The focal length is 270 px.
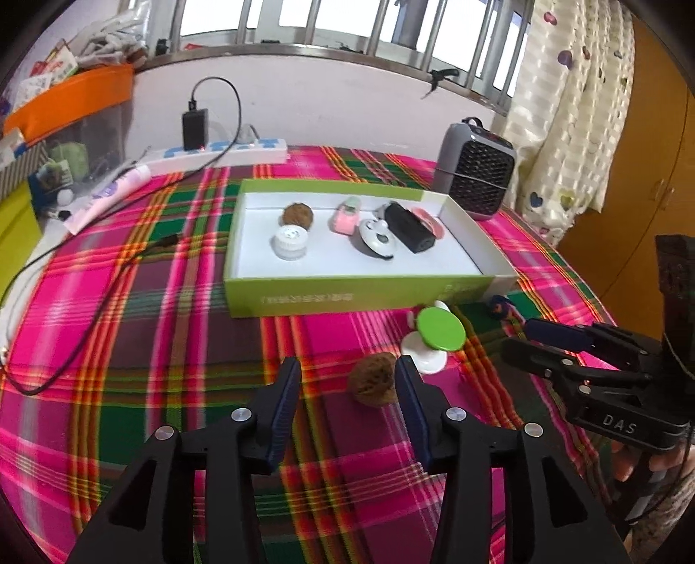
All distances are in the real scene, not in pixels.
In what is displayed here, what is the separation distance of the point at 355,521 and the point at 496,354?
0.514ft

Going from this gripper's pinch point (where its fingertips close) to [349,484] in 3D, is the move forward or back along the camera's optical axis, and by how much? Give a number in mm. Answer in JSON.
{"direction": "back", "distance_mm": 21}

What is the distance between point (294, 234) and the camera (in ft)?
0.683

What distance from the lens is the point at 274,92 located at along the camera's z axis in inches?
16.16

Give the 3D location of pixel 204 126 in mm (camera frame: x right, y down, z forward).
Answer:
(-217, -256, 303)

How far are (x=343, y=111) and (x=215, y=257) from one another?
472mm

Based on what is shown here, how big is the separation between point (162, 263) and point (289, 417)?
0.597 feet

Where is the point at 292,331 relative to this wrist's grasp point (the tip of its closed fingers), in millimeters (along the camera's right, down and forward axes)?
(-35, -11, 37)

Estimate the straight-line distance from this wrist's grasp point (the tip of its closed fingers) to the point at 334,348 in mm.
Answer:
36

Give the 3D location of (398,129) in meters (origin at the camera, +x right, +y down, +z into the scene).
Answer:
(0.121, -0.392, 0.538)

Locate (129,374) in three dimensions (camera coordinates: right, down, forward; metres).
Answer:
(-0.135, 0.049, 0.119)

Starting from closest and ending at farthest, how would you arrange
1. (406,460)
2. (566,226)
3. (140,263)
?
(406,460), (140,263), (566,226)

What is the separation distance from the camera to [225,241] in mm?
217

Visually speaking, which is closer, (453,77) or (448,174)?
(448,174)

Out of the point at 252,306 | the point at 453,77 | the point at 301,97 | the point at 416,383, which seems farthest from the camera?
the point at 453,77

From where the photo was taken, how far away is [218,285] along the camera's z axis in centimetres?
18.2

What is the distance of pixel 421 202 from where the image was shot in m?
0.301

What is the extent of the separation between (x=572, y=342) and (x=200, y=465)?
229 mm

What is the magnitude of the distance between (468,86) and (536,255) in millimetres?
504

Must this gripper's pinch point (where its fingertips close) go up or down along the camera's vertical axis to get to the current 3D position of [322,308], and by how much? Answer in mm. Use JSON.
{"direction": "up", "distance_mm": 26}

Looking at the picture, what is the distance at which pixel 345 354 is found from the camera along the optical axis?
0.164 metres

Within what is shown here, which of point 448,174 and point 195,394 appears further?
point 448,174

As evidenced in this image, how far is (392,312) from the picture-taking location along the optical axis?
19.5 cm

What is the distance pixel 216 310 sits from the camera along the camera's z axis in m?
0.167

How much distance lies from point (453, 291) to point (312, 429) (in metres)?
0.144

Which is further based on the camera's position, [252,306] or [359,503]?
[252,306]

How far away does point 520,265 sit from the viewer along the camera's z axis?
29.6 centimetres
